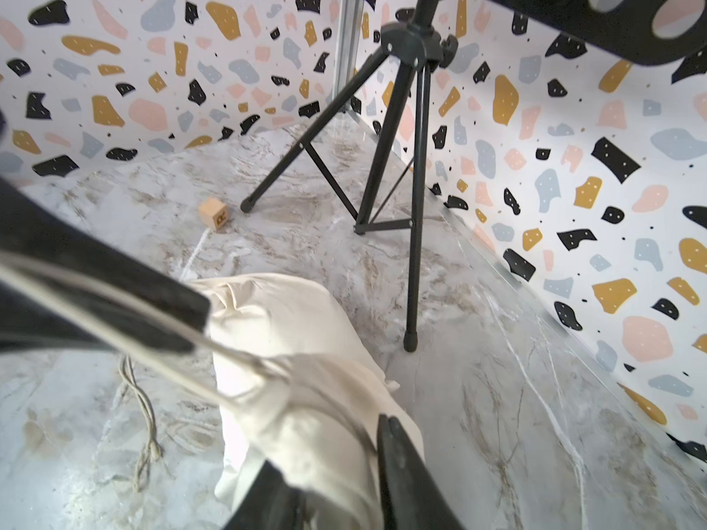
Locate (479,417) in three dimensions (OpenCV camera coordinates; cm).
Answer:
(15.2, 17.1, 36.4)

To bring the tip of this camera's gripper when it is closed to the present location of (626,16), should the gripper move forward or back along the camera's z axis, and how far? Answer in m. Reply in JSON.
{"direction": "forward", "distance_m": 0.103}

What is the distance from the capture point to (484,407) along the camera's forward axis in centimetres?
37.0

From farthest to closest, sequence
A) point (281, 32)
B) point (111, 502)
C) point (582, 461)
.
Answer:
point (281, 32) > point (582, 461) > point (111, 502)

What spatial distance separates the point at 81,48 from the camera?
0.425 metres

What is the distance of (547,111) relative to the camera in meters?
0.396

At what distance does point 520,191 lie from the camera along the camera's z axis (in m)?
0.462

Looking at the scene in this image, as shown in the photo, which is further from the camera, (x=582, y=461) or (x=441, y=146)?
(x=441, y=146)

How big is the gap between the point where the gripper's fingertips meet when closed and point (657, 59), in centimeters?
29.5

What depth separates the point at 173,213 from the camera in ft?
1.493

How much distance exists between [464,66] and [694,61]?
25.5cm

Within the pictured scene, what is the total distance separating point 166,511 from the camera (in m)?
0.272

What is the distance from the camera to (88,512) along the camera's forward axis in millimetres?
262

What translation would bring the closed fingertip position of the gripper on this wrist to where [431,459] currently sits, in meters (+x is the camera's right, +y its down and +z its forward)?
(0.088, 0.150, 0.235)

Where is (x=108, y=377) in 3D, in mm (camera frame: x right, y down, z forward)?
(-271, 116, 322)

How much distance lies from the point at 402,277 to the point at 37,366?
1.483 ft

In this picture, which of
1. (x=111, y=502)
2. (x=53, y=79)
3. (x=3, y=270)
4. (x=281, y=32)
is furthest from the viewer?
(x=281, y=32)

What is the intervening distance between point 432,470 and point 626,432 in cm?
26.3

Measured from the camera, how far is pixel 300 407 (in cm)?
7.7

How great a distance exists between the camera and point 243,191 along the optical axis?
0.501m

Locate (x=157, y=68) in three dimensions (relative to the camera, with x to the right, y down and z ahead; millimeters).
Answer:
(-331, -310, 490)

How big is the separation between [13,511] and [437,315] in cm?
47.5

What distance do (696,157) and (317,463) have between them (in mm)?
450

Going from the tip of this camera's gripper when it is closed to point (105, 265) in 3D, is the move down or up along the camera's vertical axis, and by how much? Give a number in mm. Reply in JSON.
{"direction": "up", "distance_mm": 50}

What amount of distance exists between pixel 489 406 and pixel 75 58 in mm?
737

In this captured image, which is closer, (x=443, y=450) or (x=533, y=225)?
(x=443, y=450)
